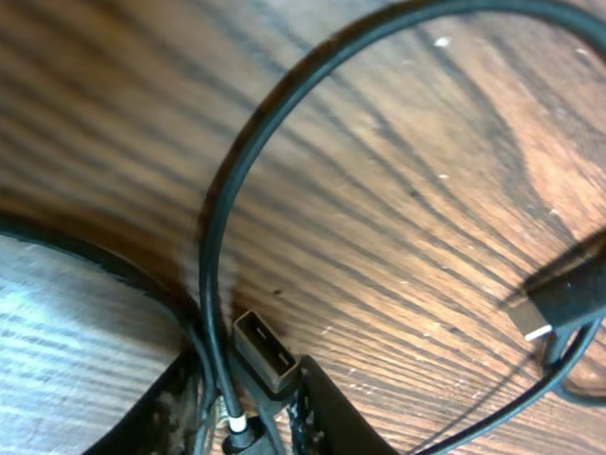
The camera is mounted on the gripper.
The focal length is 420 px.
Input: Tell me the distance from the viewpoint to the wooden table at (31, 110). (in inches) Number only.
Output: 2.3
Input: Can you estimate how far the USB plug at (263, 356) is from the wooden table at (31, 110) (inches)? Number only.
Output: 2.3
